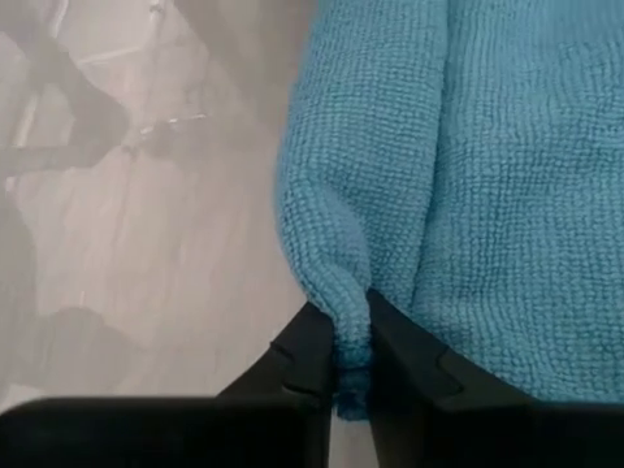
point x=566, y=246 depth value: 105 mm
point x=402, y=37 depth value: 126 mm
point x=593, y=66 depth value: 121 mm
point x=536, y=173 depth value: 114 mm
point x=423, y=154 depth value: 116 mm
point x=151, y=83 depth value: 183 mm
